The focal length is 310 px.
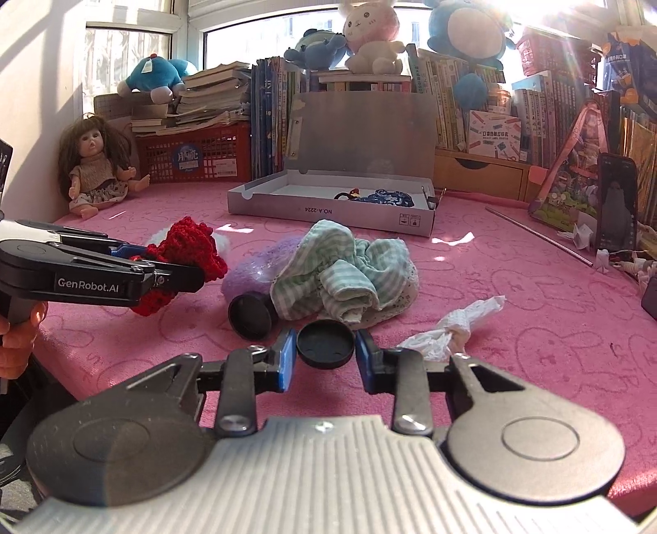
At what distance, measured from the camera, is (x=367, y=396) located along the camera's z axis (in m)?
0.162

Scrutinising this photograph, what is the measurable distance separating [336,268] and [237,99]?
0.586 metres

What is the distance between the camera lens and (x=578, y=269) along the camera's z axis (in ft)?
0.966

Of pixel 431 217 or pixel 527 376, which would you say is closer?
pixel 527 376

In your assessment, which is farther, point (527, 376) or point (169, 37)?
point (169, 37)

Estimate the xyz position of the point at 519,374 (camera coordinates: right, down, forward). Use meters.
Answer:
(0.130, 0.075, 0.165)

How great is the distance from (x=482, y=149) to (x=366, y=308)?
1.732 ft

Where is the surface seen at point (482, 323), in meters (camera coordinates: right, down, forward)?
(0.113, 0.044, 0.196)

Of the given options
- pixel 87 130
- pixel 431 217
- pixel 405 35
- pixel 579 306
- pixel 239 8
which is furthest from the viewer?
pixel 239 8

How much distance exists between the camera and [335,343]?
0.144 m

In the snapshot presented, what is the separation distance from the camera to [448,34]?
49.8 cm

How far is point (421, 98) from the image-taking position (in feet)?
1.769

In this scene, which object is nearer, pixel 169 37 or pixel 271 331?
pixel 271 331

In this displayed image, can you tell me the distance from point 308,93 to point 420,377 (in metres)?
0.670

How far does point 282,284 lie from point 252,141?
0.567 m

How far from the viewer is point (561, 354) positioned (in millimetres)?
174

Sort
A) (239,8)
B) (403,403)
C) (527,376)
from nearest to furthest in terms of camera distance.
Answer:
(403,403) < (527,376) < (239,8)

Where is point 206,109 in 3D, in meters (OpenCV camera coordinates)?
(-0.263, -0.337, 0.579)

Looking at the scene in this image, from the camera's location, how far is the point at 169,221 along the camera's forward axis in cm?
43.3

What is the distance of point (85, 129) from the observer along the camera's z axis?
477 millimetres

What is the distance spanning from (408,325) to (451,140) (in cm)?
55.3

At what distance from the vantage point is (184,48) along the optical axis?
78.7cm

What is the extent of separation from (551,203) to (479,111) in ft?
0.829
